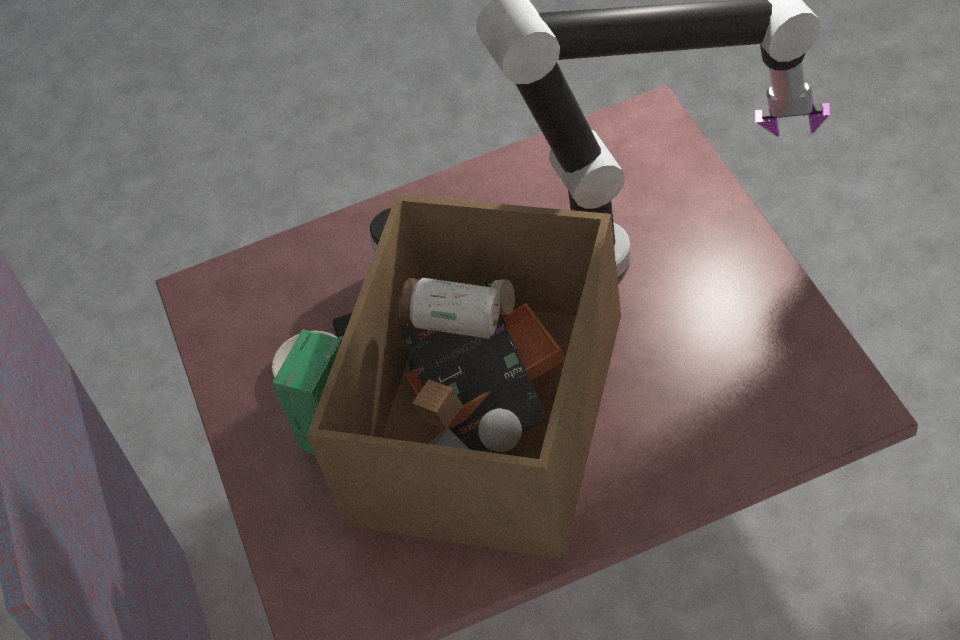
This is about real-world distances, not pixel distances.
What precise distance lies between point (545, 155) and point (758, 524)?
857 mm

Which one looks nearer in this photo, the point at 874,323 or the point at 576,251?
the point at 576,251

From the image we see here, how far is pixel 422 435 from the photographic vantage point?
2003 millimetres

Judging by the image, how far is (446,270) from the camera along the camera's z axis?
6.838 feet

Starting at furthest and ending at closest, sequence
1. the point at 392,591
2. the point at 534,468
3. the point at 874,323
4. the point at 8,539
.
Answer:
1. the point at 874,323
2. the point at 392,591
3. the point at 534,468
4. the point at 8,539

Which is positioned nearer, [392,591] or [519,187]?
[392,591]

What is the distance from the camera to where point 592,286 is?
72.62 inches

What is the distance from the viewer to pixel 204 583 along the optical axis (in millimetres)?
2778

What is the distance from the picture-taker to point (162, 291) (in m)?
2.240

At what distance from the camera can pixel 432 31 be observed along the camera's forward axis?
12.078 ft

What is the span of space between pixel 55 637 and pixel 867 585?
5.157ft

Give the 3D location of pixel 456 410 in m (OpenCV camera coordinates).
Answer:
(-0.030, 0.117, 1.876)

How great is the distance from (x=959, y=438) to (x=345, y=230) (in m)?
1.273

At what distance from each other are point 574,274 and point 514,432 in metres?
0.273

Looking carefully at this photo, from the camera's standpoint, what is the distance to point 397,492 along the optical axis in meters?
1.823

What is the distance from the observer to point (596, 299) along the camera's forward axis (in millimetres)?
1881

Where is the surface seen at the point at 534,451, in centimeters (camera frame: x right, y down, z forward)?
(7.4, 17.8, 196.2)
